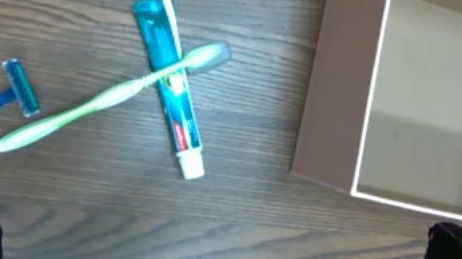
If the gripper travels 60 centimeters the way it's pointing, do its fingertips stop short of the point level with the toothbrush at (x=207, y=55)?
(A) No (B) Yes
(A)
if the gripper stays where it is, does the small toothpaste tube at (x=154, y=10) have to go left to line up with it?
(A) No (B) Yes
(A)
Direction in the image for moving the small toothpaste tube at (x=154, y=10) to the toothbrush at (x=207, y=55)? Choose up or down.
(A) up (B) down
(B)
